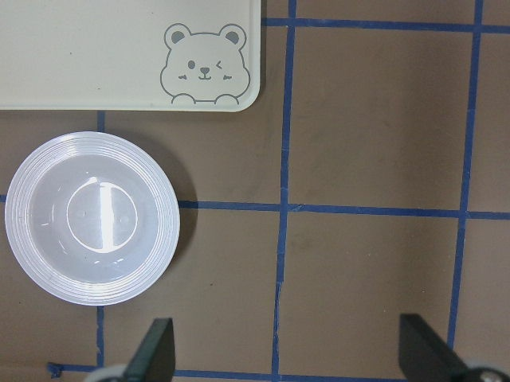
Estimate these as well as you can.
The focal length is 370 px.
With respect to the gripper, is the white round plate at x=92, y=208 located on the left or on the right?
Left
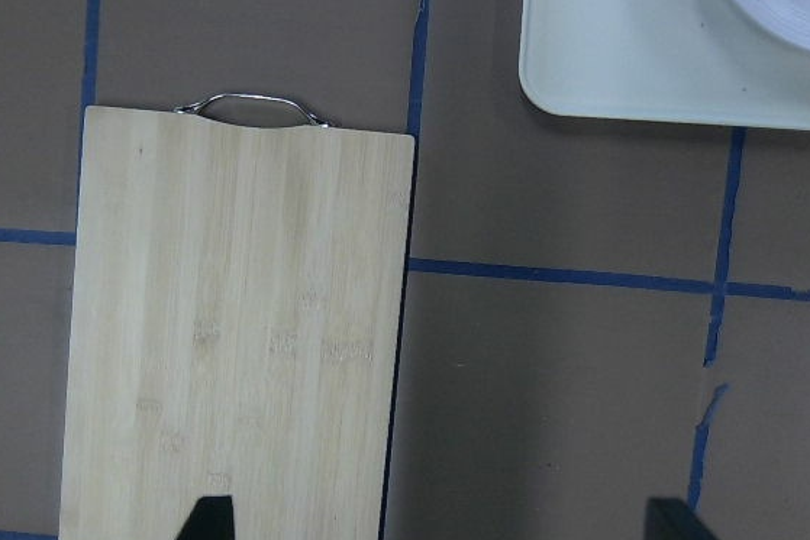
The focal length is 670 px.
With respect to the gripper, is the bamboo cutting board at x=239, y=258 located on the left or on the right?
Left
